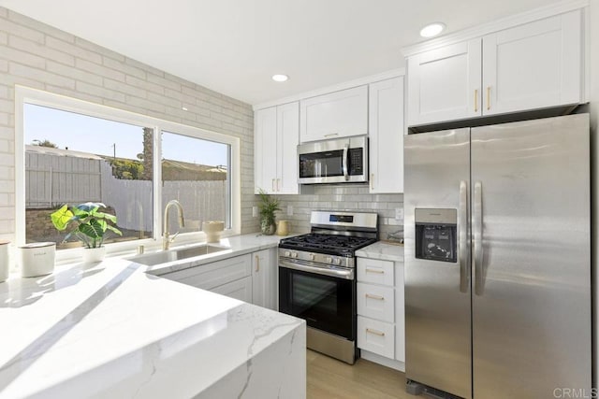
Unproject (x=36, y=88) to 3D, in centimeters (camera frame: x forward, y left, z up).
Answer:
(174, 162, 69)

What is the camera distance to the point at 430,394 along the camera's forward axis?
1.94m

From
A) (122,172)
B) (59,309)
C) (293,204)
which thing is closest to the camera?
(59,309)

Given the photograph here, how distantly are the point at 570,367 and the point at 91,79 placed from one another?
11.2 feet

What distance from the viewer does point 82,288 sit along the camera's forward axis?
1.30 meters

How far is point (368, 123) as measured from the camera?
2574mm

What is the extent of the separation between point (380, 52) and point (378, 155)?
0.82 metres

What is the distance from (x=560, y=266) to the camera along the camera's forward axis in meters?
1.52

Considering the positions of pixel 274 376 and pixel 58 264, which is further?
pixel 58 264

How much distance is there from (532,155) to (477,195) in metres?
0.34

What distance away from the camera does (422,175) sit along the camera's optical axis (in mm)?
1893

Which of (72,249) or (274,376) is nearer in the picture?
(274,376)

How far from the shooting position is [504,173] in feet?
5.39

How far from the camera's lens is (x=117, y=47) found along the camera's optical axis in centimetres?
203

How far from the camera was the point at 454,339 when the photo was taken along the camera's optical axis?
1.79 m

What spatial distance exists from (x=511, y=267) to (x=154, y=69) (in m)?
2.94

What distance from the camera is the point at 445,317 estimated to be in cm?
182

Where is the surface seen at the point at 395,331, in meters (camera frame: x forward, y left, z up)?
(2.15, -0.73, -1.01)

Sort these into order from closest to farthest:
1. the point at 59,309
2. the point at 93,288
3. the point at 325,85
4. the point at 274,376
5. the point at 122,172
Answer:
the point at 274,376 < the point at 59,309 < the point at 93,288 < the point at 122,172 < the point at 325,85

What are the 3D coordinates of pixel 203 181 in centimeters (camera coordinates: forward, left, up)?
(293, 100, 18)

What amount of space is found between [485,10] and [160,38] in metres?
2.05

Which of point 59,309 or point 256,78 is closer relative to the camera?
point 59,309

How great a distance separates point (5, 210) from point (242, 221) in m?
1.93
